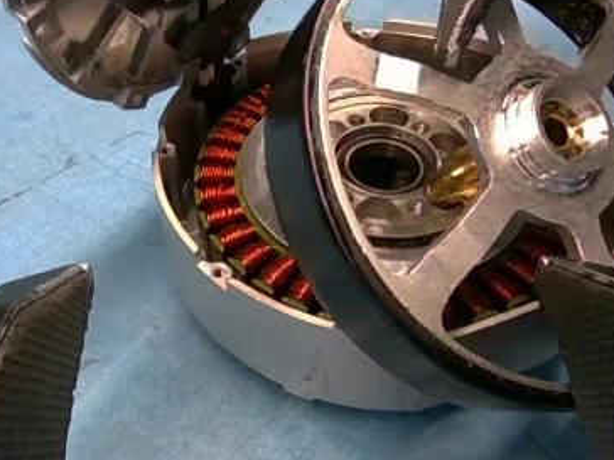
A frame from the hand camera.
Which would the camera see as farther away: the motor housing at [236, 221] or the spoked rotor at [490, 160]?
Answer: Between the spoked rotor at [490, 160] and the motor housing at [236, 221], the one that lies farther from the camera is the motor housing.
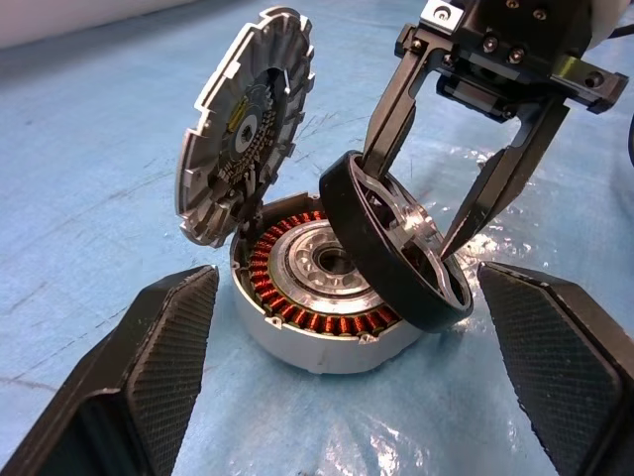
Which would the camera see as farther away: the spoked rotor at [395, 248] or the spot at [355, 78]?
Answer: Between the spot at [355, 78] and the spoked rotor at [395, 248], the one that lies farther from the camera is the spot at [355, 78].
